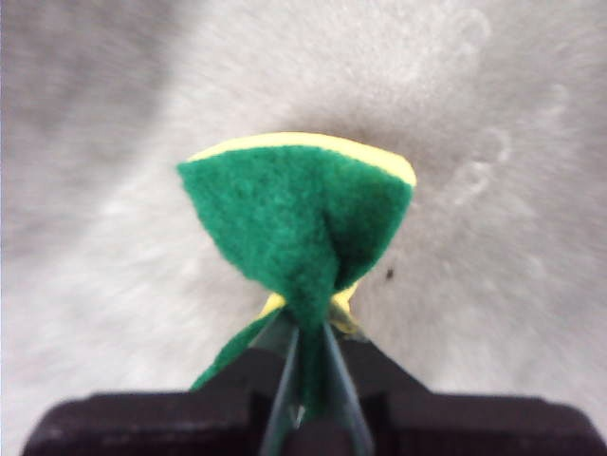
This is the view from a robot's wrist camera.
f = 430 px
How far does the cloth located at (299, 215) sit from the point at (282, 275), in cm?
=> 1.7 centimeters
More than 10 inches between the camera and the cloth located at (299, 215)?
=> No
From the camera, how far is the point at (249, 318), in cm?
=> 16.3 centimeters
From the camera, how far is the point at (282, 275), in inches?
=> 4.5 inches
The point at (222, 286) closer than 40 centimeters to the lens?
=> Yes
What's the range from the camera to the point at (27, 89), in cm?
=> 16.6 centimeters
